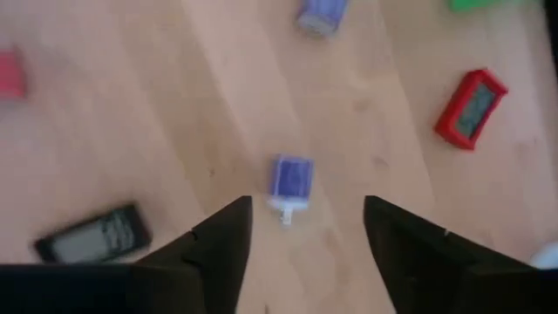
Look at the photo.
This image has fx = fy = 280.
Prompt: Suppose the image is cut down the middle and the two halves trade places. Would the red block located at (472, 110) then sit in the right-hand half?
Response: No

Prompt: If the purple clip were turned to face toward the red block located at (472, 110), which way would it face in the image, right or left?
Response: Right

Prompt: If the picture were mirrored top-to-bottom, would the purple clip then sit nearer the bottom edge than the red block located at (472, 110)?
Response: No

